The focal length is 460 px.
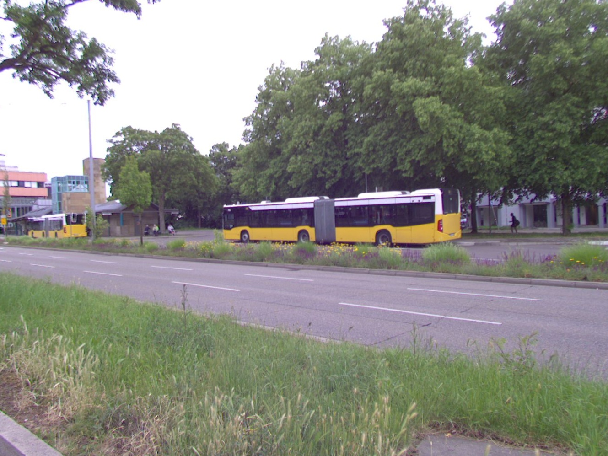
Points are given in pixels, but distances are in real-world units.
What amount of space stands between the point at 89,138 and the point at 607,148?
1318 inches

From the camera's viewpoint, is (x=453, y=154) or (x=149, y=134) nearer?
(x=453, y=154)

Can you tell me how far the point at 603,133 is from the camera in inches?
1050

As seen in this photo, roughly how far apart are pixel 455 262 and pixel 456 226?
1050 cm

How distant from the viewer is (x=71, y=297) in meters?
7.66

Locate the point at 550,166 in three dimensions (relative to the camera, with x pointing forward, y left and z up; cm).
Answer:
(2643, -1363, 334)

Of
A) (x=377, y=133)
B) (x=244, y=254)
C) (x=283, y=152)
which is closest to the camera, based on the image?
(x=244, y=254)

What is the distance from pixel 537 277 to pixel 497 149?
13.8 metres

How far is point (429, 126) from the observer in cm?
2455

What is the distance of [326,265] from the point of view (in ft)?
56.9

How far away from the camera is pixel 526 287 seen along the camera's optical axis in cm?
1167

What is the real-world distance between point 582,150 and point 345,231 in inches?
549

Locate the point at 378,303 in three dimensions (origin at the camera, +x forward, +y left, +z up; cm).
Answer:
(917, -146, -146)

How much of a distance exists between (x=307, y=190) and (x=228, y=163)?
141 feet

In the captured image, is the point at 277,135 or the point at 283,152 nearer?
the point at 283,152

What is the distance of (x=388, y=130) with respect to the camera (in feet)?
92.6

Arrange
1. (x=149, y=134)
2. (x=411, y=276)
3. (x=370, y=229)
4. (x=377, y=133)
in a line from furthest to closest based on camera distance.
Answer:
1. (x=149, y=134)
2. (x=377, y=133)
3. (x=370, y=229)
4. (x=411, y=276)

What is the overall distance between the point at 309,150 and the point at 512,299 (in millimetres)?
23323

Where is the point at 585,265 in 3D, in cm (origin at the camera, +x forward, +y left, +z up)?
(1274, -747, -96)

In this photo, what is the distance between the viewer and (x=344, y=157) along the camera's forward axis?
32853mm

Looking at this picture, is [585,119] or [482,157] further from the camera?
[585,119]

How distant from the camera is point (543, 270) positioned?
13.9m

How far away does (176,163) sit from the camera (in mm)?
53356
